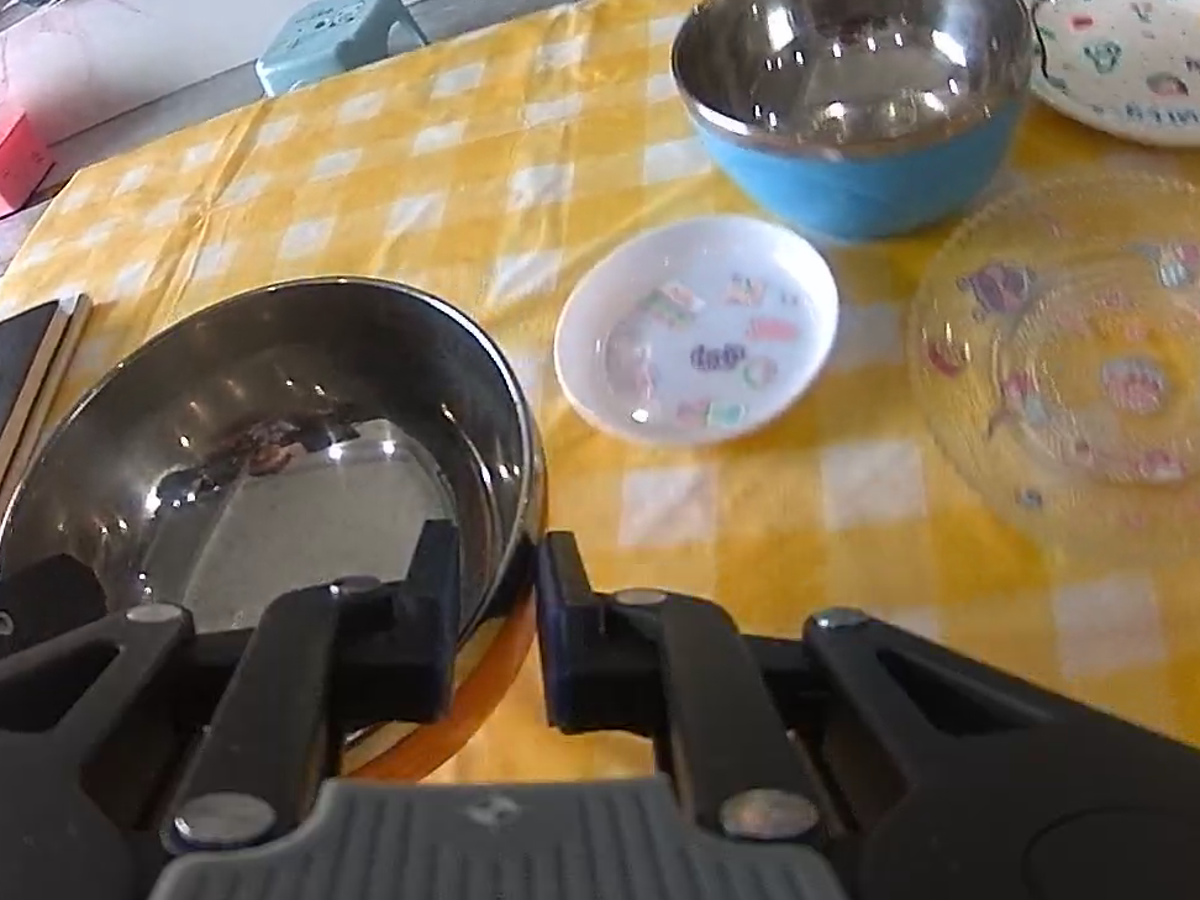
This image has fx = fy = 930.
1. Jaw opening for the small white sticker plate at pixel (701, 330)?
97 millimetres
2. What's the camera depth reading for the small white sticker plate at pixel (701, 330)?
309 millimetres
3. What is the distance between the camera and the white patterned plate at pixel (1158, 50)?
303 millimetres
